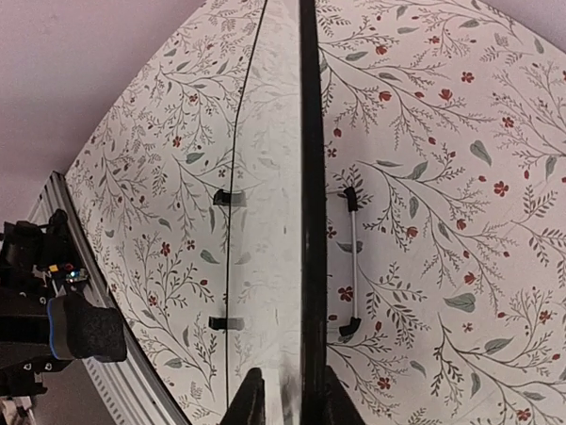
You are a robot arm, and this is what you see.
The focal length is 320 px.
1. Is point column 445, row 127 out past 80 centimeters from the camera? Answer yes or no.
no
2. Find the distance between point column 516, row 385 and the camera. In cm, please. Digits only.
23.2
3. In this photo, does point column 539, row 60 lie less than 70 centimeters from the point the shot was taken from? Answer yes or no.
yes
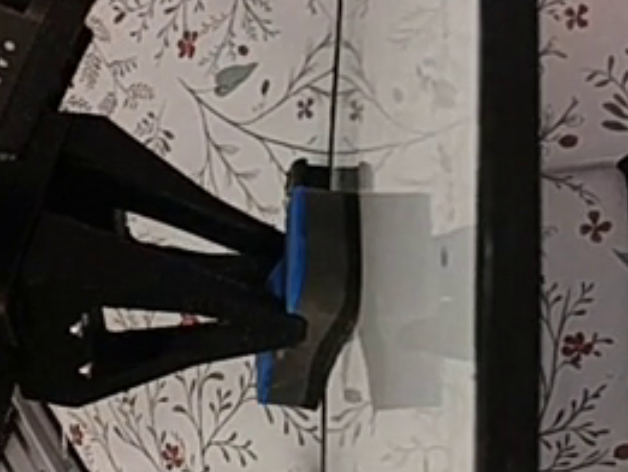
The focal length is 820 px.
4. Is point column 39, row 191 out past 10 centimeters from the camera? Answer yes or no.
yes
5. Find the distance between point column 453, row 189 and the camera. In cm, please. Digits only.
9.1
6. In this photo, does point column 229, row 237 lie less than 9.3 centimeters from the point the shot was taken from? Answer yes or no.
no
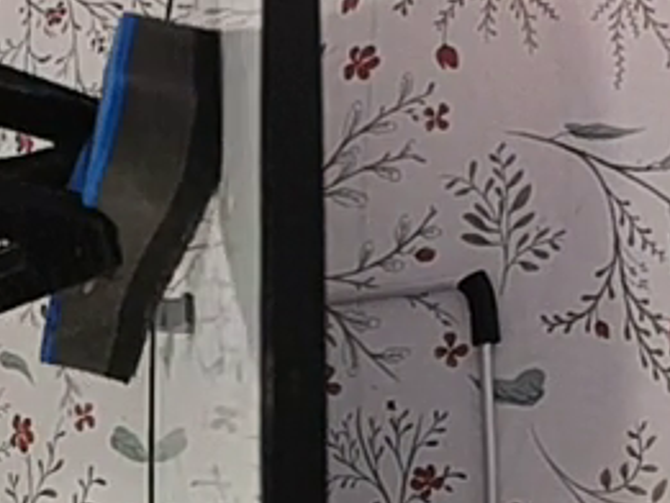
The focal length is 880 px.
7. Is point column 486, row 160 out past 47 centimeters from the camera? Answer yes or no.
no
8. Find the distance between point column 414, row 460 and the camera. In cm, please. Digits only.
32.1
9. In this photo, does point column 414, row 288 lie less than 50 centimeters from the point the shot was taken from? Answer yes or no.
yes
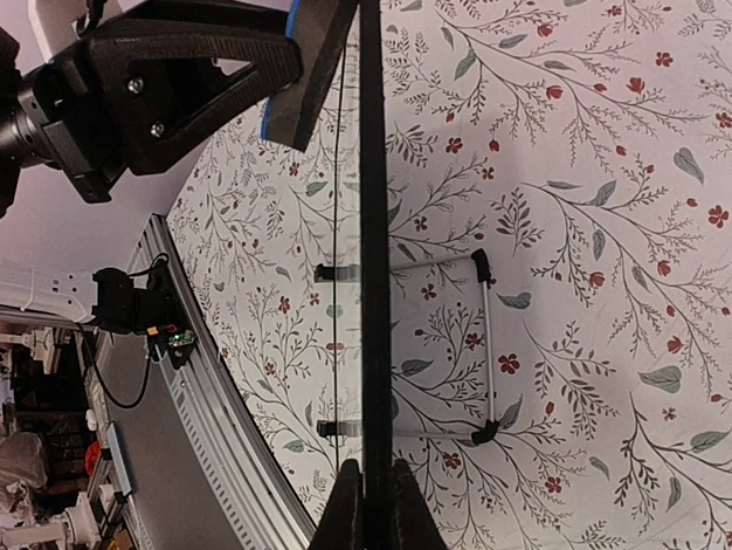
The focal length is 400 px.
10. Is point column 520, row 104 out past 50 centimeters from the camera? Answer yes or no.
no
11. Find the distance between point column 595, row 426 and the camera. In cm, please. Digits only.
24.5
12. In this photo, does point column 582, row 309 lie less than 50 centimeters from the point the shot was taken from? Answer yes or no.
yes
